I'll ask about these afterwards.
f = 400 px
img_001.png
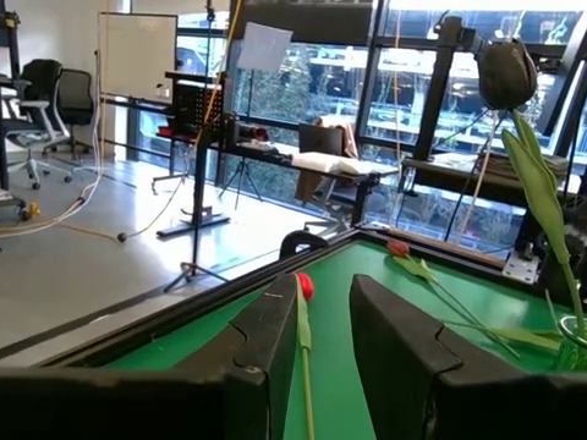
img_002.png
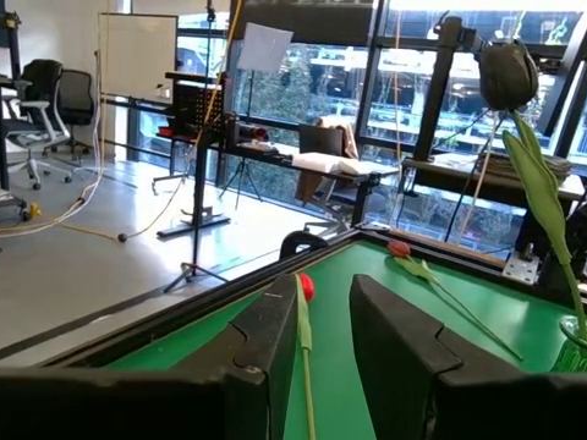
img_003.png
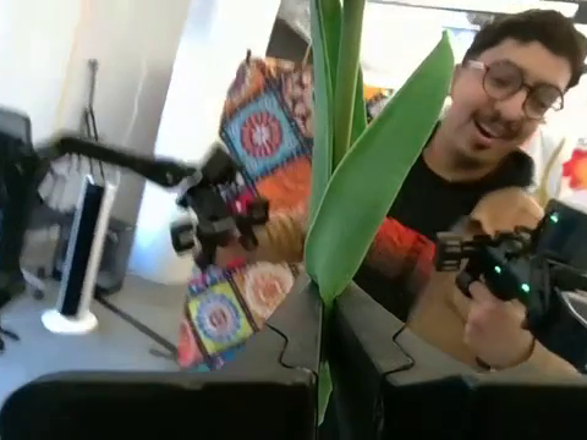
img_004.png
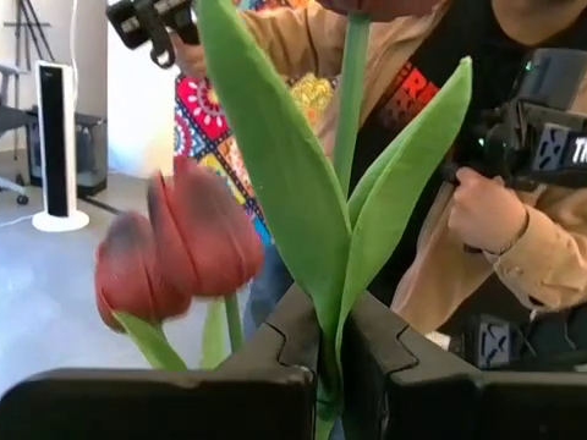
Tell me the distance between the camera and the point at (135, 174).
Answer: The depth is 3.42 metres.
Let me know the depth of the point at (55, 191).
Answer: It's 2.44 metres away.
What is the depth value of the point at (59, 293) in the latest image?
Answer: Approximately 1.89 metres.
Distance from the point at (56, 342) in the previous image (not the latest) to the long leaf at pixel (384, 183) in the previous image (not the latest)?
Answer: About 2.70 metres.
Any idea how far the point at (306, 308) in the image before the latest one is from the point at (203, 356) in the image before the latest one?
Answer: The distance is about 2.21 metres.
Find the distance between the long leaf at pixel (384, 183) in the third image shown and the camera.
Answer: Estimated at 0.09 metres.
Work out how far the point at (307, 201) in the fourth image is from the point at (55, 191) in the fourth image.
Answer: Roughly 2.80 metres in a straight line.
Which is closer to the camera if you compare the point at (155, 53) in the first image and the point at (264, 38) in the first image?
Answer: The point at (264, 38) in the first image, by the look of it.
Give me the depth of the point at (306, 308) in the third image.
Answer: 0.08 metres.
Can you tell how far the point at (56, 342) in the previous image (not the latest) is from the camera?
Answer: 2.28 metres from the camera.
